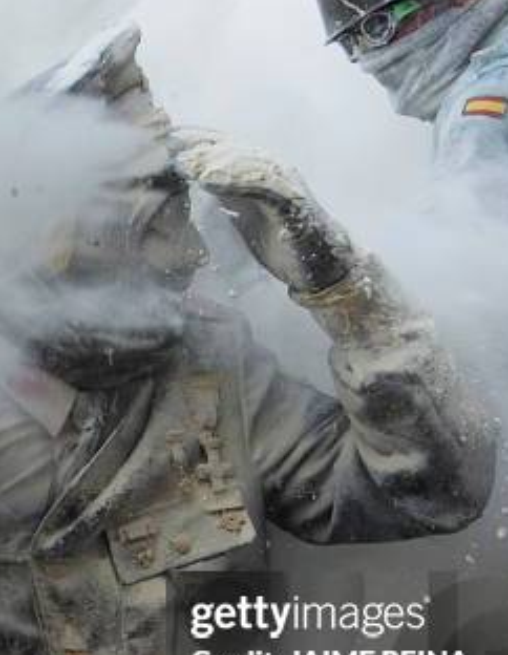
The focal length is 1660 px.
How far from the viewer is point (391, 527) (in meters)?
3.38

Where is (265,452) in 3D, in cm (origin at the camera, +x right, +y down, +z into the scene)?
(2, 26, 343)

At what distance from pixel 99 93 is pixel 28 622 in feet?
3.44

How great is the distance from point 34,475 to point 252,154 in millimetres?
764

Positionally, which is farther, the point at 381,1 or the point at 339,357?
the point at 381,1

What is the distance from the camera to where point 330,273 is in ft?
10.3

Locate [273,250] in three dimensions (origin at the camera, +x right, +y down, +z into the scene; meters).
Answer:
(0.04, -0.15, 3.18)

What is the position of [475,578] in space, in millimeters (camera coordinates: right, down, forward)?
(558, 632, 4178)

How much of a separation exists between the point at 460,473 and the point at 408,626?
0.85 m

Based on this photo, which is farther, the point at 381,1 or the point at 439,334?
the point at 381,1

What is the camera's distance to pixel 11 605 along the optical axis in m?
3.25

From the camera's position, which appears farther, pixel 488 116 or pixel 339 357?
pixel 488 116

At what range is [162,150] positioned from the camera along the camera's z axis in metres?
3.26

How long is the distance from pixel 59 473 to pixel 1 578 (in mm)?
239

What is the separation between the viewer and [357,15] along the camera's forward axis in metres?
4.47

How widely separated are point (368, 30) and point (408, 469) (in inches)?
64.9

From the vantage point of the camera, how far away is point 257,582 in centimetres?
342

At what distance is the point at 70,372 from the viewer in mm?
3261

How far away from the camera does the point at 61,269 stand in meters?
3.20

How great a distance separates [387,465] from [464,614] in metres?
1.03

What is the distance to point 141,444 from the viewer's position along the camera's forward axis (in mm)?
3330
